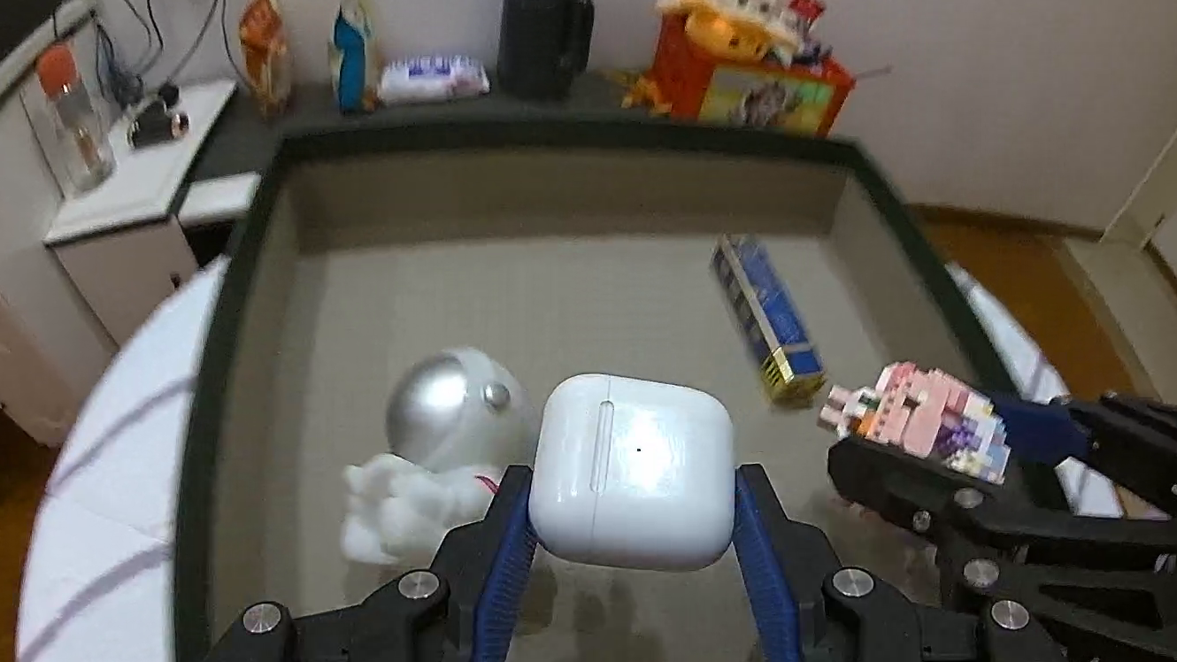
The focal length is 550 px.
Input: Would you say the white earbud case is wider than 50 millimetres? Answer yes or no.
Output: No.
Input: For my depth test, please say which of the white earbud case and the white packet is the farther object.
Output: white packet
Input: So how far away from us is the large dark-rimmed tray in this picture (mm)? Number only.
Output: 140
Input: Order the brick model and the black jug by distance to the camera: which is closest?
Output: brick model
